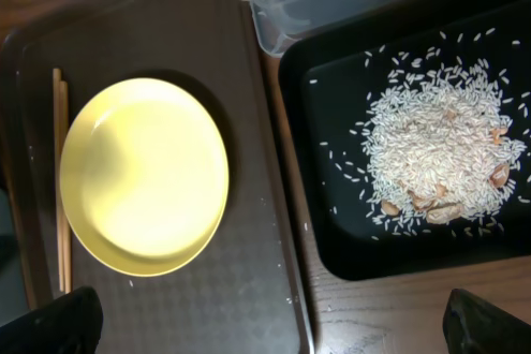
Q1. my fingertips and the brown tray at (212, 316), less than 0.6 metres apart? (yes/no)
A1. Yes.

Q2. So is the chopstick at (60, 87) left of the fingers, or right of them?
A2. left

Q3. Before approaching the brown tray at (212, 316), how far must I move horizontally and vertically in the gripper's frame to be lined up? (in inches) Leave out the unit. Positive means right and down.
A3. [-2.1, 6.9]

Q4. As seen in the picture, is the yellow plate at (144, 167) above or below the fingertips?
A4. Above.

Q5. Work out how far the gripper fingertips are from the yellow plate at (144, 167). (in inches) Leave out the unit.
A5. 11.3

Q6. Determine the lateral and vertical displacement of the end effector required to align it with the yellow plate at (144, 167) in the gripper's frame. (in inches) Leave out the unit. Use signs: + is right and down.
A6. [-4.9, 2.0]

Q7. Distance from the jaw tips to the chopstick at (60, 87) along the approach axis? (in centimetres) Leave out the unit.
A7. 30.5

